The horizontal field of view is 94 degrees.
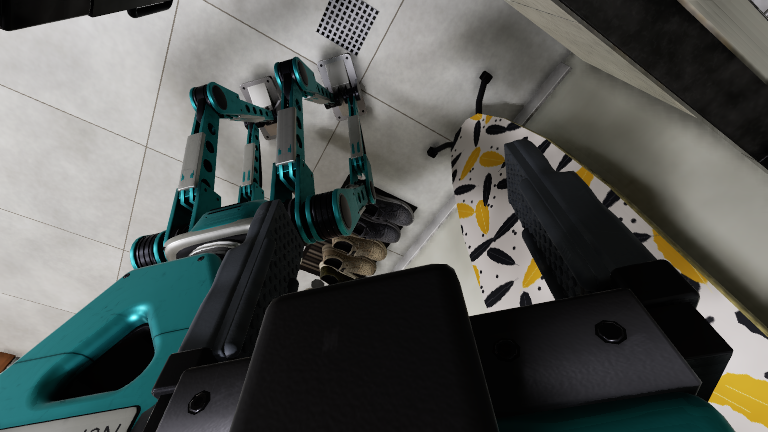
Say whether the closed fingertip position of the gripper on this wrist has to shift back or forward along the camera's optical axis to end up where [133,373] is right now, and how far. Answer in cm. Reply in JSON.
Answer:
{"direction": "forward", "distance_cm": 25.1}

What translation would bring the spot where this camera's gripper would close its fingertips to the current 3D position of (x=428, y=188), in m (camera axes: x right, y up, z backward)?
(0.179, 0.106, -1.342)

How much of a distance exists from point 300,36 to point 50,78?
2.819ft

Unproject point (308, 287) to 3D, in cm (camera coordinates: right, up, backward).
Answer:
(-38.0, -36.0, -182.4)

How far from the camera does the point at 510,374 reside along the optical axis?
0.061m

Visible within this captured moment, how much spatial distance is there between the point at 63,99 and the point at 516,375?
170.0 centimetres

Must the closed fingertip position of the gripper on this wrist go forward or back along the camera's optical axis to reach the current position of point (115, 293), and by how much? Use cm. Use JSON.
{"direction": "forward", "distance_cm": 27.5}

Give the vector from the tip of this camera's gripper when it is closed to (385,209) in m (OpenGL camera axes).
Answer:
(0.001, 0.019, -1.295)

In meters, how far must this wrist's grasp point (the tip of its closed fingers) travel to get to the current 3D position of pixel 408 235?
1.492

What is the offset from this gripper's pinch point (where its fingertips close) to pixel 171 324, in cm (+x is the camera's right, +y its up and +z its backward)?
(-21.8, -11.6, -20.5)

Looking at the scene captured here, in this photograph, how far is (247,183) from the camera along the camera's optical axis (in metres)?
1.059

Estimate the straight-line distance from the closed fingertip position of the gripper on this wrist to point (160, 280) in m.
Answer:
0.393

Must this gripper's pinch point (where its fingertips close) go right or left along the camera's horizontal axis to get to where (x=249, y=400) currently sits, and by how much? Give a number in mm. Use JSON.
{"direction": "left", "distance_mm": 22}

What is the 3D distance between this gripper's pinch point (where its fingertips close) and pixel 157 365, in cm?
30.1

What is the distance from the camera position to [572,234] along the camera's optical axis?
3.78 inches

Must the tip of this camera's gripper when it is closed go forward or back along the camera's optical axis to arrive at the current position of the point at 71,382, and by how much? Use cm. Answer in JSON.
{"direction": "forward", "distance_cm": 20.7}

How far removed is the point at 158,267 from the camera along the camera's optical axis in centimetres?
45.5

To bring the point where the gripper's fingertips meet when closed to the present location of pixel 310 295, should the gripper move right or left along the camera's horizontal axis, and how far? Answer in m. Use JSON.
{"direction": "left", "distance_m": 0.017}

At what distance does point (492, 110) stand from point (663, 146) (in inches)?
24.51

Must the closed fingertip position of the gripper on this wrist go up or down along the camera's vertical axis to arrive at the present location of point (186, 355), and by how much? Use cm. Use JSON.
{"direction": "down", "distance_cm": 4.4}
